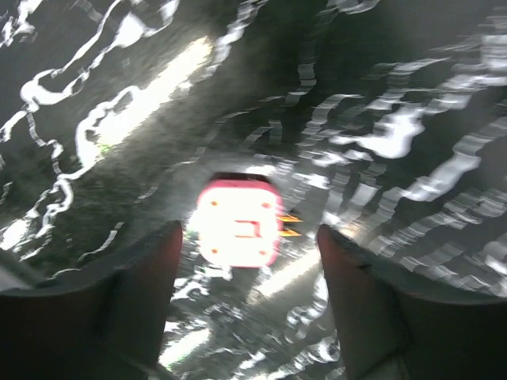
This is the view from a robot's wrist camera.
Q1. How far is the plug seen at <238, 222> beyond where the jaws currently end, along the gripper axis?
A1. Around 4.7 centimeters.

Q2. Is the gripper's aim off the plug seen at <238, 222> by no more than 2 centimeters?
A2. No.

